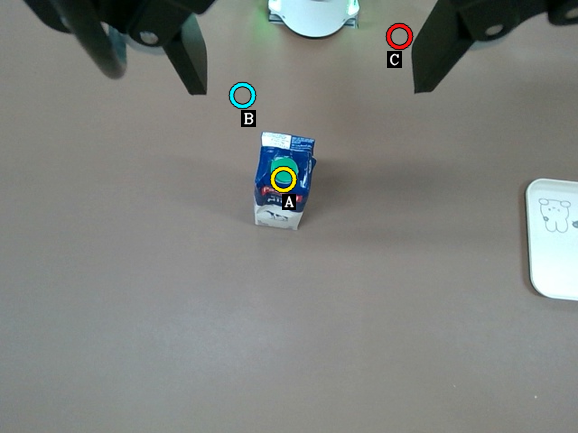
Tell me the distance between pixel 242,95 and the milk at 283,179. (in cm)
31.7 centimetres
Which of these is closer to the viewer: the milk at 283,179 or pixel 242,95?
the milk at 283,179
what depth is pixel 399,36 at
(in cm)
72.8 centimetres
